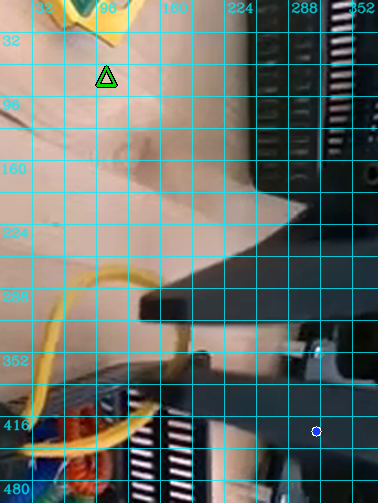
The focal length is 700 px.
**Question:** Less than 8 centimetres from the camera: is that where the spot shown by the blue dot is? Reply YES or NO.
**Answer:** NO

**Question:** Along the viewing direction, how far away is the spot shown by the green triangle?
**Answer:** 35.3 centimetres

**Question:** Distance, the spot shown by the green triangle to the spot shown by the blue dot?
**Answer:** 27.6 centimetres

